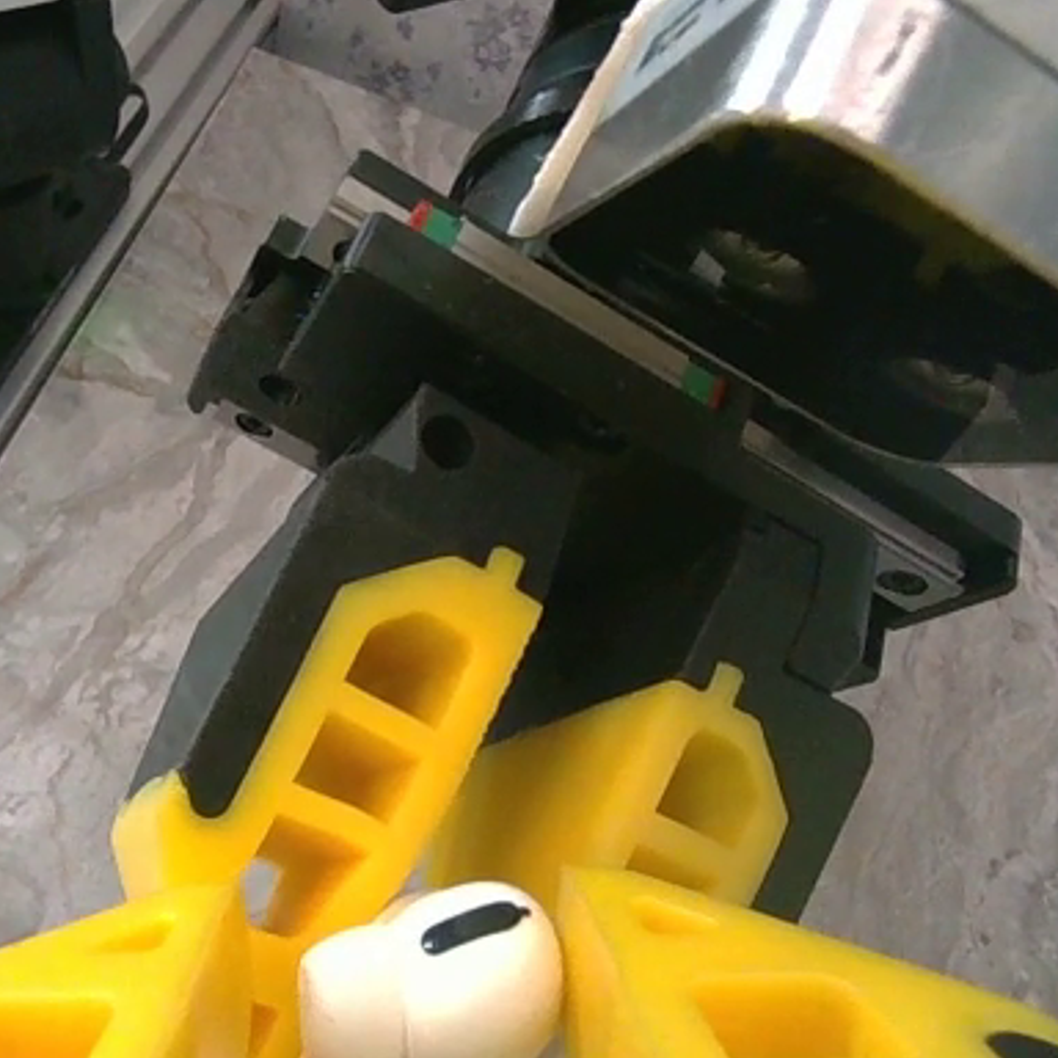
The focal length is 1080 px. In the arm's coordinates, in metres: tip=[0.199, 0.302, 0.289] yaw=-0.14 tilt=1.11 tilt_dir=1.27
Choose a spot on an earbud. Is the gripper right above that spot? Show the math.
Earbud: pixel (431, 979)
Where the gripper would land: (405, 925)
Error right in the picture ≈ 0.001 m
Error up in the picture ≈ -0.006 m
Picture right, in the arm's axes = (cos(yaw), sin(yaw)) = (cos(-0.14), sin(-0.14)) = (0.990, -0.140)
Picture up, in the arm's axes = (-sin(yaw), cos(yaw)) = (0.140, 0.990)
Move = error right × picture right + error up × picture up = 0.001 × (0.990, -0.140) + (-0.006) × (0.140, 0.990) = (0.000, -0.006) m
New position = tip + move = (0.199, 0.302) + (0.000, -0.006) = (0.199, 0.296) m
Distance to move = √(0.000² + (-0.006)²) = 0.006 m
Lined up (within 0.02 m)? 0.006 < 0.02, so yes
